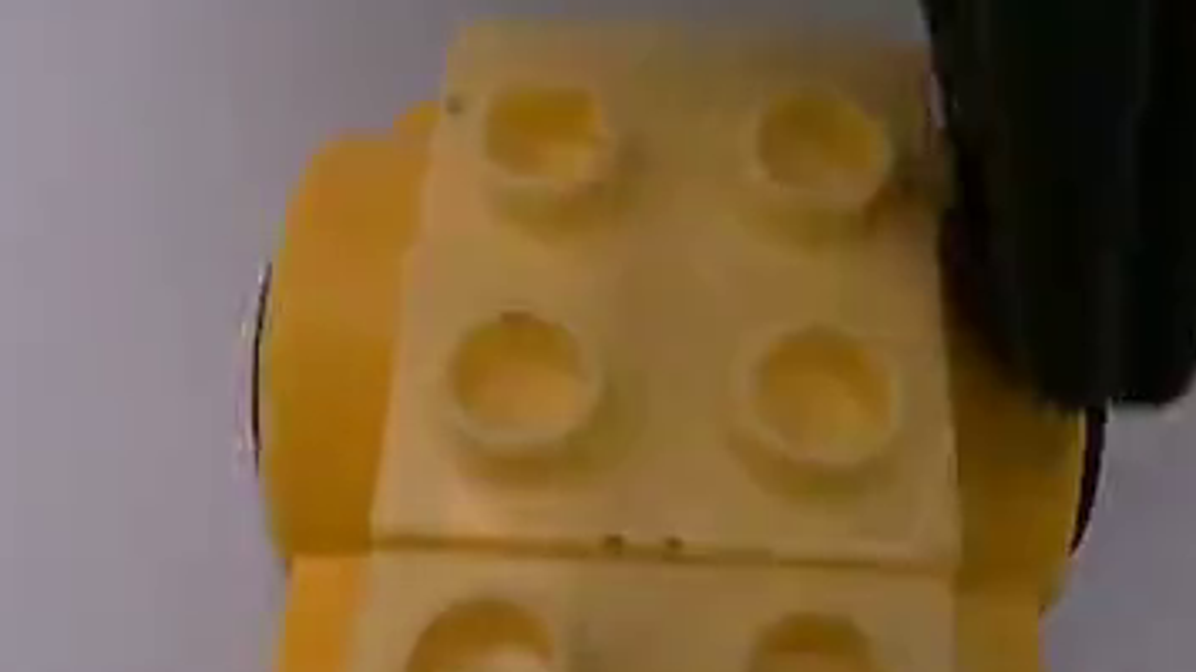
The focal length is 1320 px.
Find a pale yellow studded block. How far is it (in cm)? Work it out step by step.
Pixel: (670, 337)
Edges: (405, 280), (942, 305)
Size in pixels = √((942 − 405)² + (305 − 280)²) = 538 px
True size ≈ 3.1 cm
Distance = focal length × true size ÷ size in pixels = 1320 × 3.1 ÷ 538 = 7.6 cm
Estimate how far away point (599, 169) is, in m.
0.077
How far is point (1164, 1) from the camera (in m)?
0.064
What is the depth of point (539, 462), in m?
0.069
